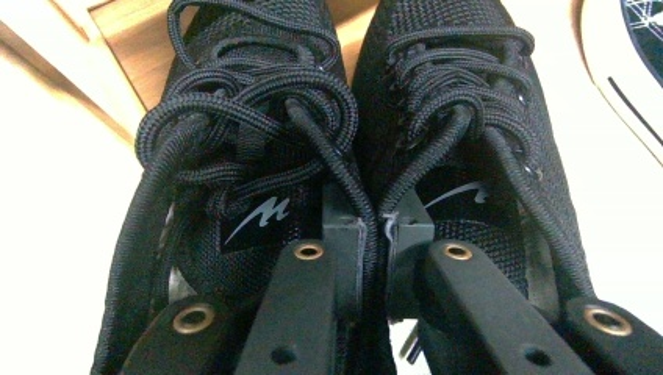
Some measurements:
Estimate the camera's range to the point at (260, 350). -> The point at (260, 350) sits about 1.9 in away.
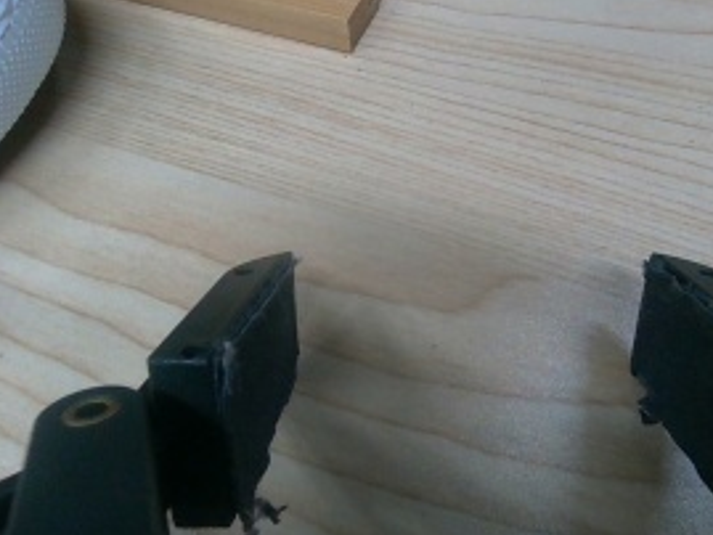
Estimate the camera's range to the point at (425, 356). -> The point at (425, 356) sits about 4.2 in away.
